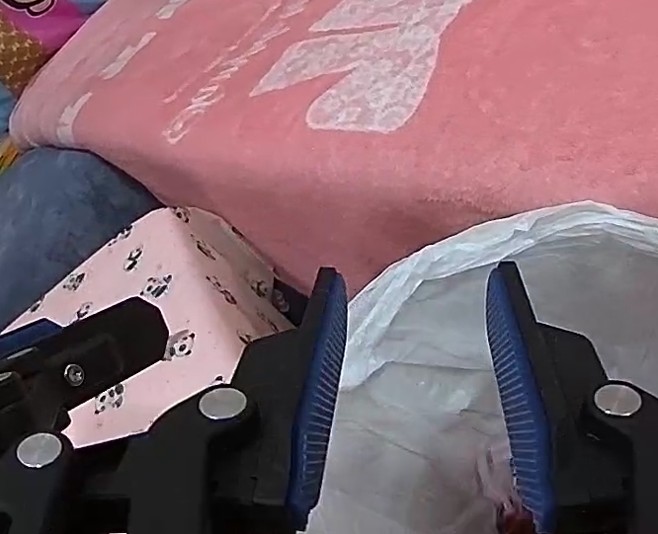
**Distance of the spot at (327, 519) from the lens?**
Roughly 28.3 cm

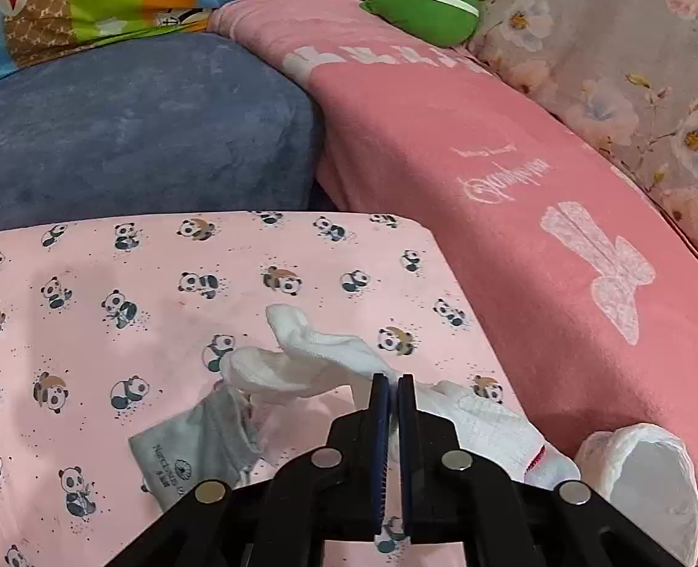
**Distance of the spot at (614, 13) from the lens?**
Roughly 57.0 cm

